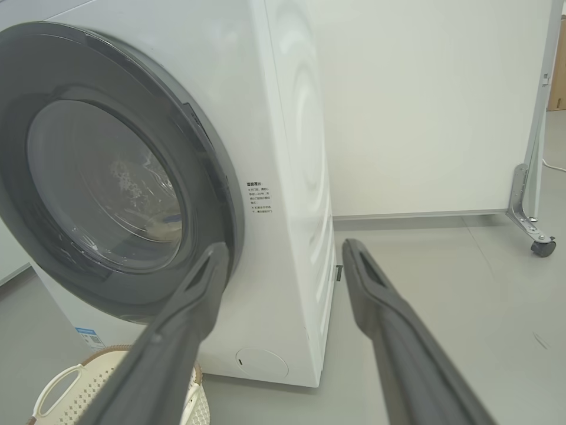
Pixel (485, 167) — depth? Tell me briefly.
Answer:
From the viewpoint of this photo, pixel (485, 167) is 36.7 in away.
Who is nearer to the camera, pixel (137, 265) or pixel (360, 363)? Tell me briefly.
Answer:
Of pixel (137, 265) and pixel (360, 363), nearest the camera position is pixel (137, 265).
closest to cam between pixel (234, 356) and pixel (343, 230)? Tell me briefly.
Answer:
Measured from the camera, the closer of pixel (234, 356) and pixel (343, 230) is pixel (234, 356).
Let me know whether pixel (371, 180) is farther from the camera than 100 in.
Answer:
No
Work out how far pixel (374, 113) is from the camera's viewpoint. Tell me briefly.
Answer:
The camera sees pixel (374, 113) at a depth of 35.6 in.
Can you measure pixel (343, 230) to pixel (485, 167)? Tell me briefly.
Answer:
The direct distance between pixel (343, 230) and pixel (485, 167) works out to 21.0 in.
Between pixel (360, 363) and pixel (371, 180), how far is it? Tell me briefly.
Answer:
Straight-line distance, pixel (371, 180) to pixel (360, 363): 23.6 in.
